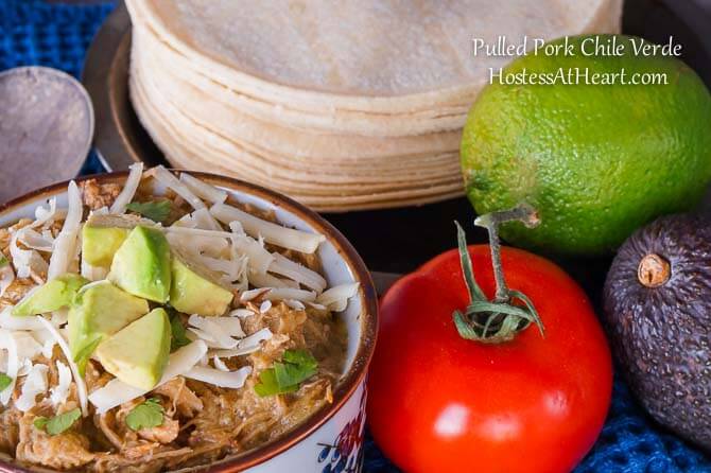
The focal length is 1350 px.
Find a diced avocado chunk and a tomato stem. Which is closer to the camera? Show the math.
Diced avocado chunk: at (100, 317), depth ~ 34.5 cm
Tomato stem: at (502, 304), depth ~ 39.9 cm
Depths: 34.5 < 39.9
Closer: diced avocado chunk
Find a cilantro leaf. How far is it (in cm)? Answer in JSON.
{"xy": [287, 373], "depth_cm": 35.6}
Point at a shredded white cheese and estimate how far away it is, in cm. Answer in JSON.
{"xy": [132, 392], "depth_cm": 34.3}
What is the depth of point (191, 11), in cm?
50.5
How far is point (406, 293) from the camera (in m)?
0.43
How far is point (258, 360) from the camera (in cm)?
36.0
